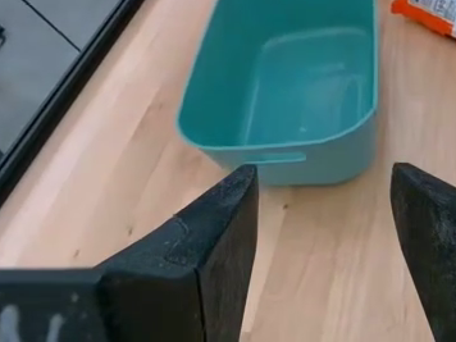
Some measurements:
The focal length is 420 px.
Is the teal bin @ (x=278, y=109) offset to the right relative to the end effector? -> No
If the camera-carrying gripper advances 40 centimeters, do the fingertips travel past the point even with the teal bin @ (x=278, y=109)? -> Yes
